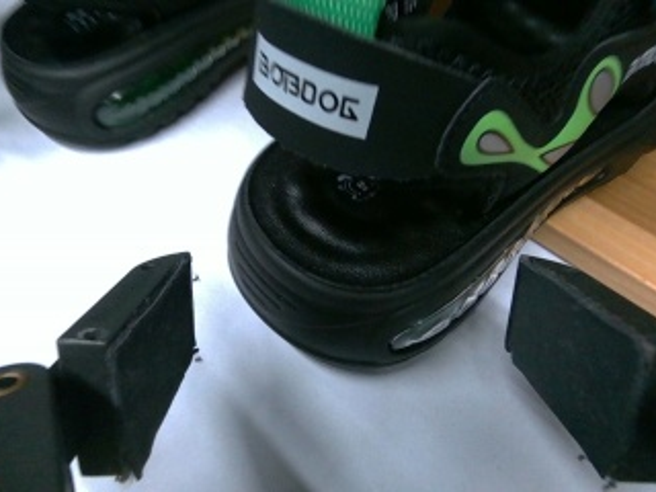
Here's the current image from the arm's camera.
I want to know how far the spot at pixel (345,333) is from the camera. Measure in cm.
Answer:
10.8 centimetres.
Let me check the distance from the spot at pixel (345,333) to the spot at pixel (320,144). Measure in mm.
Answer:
47 millimetres.
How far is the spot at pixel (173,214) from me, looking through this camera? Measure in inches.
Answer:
5.9 inches.
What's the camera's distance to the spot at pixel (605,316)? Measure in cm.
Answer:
7.2 centimetres.
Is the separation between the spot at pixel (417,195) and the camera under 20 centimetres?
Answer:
Yes.
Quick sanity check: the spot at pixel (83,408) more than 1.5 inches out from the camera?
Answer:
Yes.
